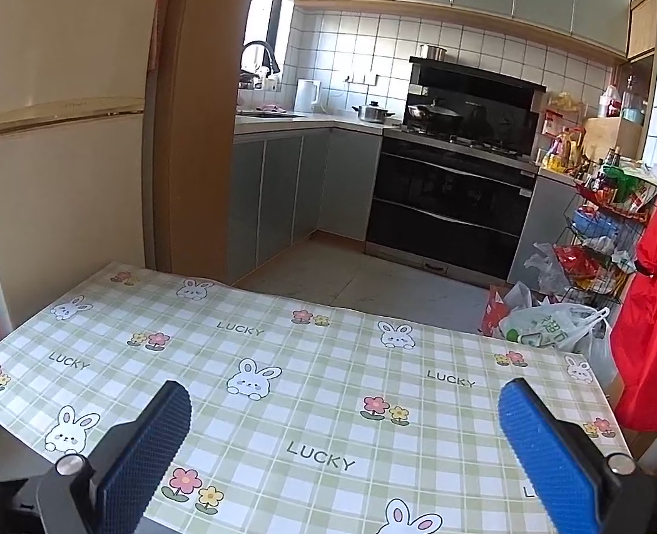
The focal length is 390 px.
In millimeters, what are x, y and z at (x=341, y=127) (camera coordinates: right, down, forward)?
(74, -824, 2174)

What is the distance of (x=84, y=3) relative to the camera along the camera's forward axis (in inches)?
22.56

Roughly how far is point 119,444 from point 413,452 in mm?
511

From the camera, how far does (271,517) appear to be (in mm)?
385

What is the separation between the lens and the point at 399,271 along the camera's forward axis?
2.268 metres

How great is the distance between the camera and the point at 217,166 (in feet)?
3.923

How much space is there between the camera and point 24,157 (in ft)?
1.986

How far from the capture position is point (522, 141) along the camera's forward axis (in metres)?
2.198

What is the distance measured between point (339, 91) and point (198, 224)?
1.933 meters

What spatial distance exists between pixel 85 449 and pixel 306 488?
0.312 m

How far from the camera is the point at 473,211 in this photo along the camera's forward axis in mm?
2085

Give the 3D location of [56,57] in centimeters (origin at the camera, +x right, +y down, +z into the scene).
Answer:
(-58.9, -45.2, 58.1)

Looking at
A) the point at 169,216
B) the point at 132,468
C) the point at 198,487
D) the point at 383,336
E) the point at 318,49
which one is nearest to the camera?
the point at 132,468

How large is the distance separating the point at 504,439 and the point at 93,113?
3.536 feet

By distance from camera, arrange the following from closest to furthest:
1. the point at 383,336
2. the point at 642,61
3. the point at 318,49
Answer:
the point at 383,336, the point at 642,61, the point at 318,49

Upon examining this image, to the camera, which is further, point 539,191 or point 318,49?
point 318,49

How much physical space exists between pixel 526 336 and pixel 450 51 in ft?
6.589

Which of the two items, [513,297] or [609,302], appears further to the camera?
[513,297]

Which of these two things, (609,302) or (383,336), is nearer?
(383,336)

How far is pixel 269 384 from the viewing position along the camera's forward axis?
606mm

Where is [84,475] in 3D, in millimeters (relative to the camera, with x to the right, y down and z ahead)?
(-55, 46, 64)

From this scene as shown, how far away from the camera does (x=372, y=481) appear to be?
450 mm

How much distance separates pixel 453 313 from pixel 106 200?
164.3 centimetres
